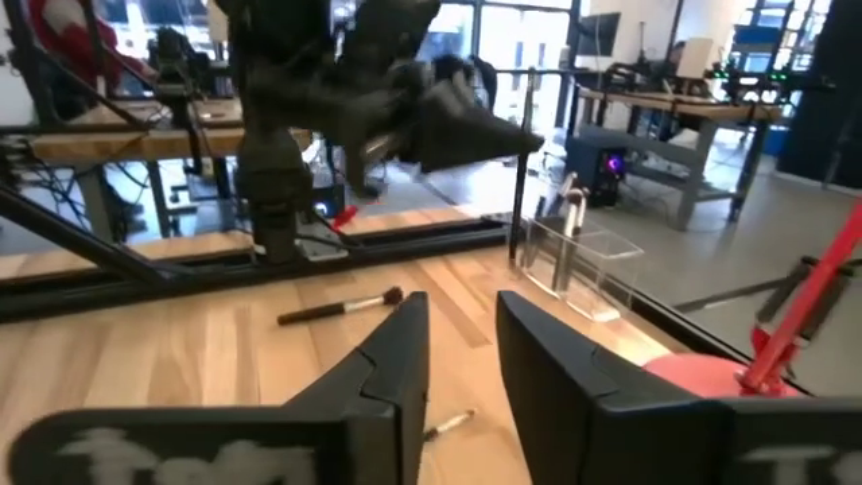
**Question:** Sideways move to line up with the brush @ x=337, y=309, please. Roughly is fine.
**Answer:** 11 cm to the left

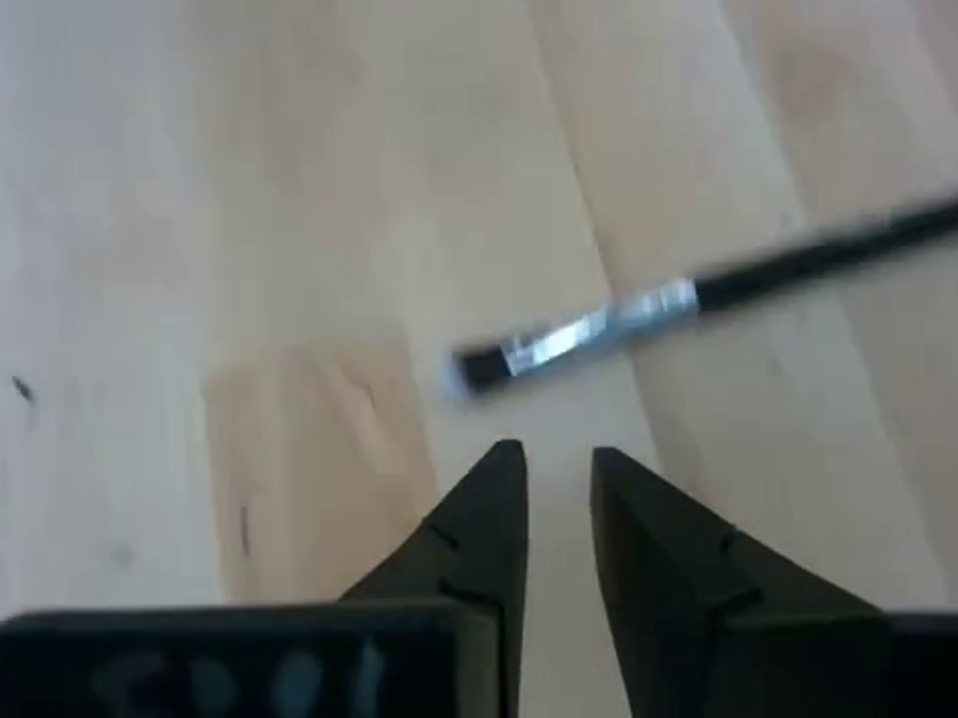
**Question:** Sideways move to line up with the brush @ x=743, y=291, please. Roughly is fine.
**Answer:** 4 cm to the right

